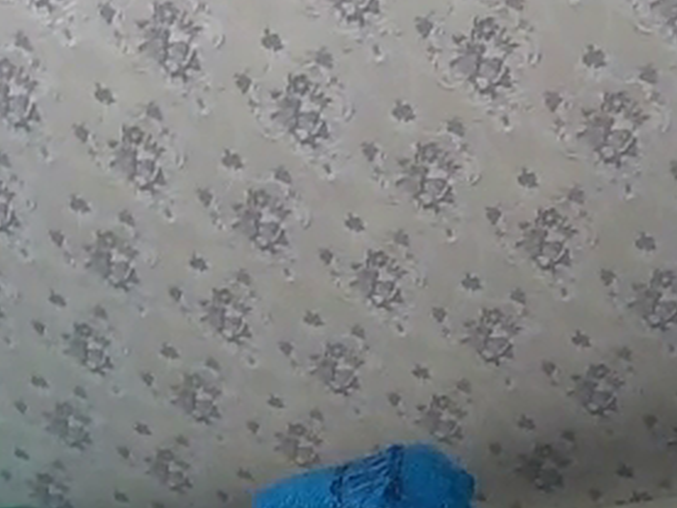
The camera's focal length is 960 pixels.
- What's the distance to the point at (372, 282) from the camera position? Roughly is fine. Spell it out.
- sixty-four centimetres
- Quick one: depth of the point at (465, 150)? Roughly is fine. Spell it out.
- fifty-seven centimetres
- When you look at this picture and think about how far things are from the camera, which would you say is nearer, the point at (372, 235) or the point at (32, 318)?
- the point at (372, 235)
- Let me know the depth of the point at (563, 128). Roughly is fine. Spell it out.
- fifty-five centimetres
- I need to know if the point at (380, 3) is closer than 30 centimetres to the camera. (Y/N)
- N
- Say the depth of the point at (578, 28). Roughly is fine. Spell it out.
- fifty-two centimetres
